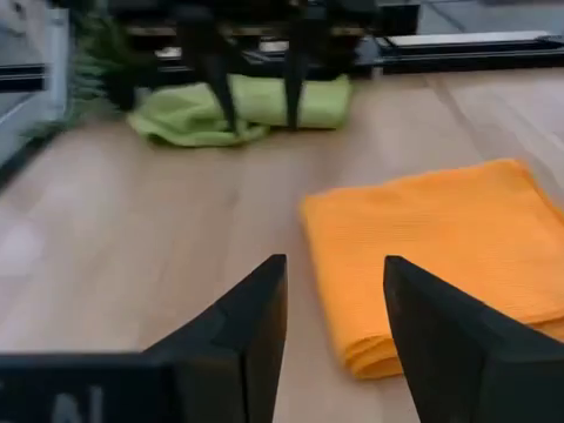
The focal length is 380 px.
Operator: What's the distance between pixel (x=210, y=225) and pixel (x=266, y=328)? Answer in mm.
Robot: 246
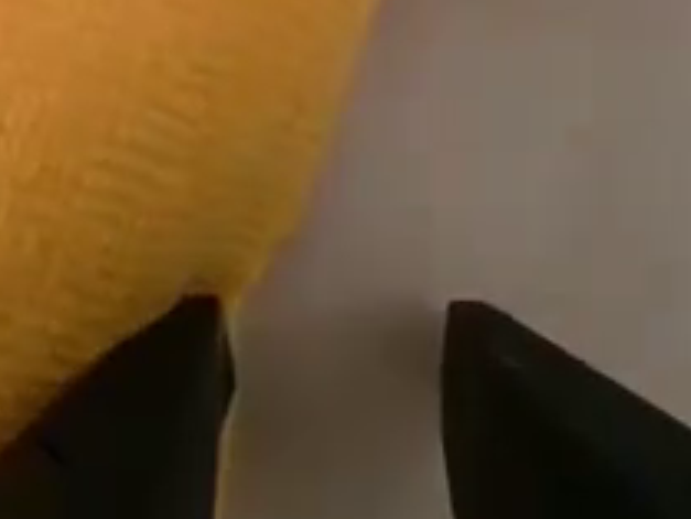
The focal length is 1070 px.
Operator: What's the distance between pixel (x=596, y=414) and pixel (x=295, y=100)? Answer in mm.
Robot: 42
